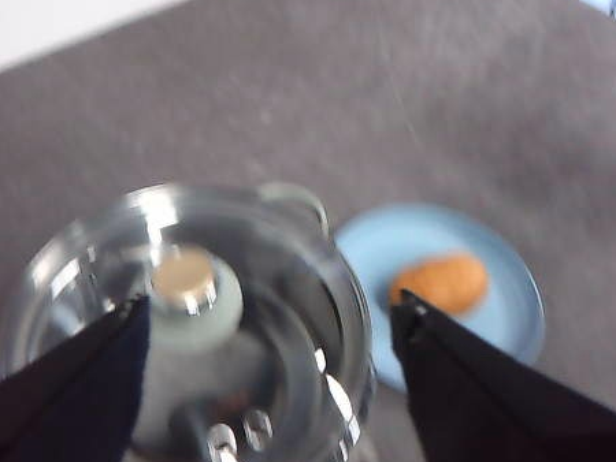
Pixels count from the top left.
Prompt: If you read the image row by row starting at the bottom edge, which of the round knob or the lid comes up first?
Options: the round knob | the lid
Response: the lid

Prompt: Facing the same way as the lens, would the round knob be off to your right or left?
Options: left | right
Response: left

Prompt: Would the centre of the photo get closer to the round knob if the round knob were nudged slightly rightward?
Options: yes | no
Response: yes

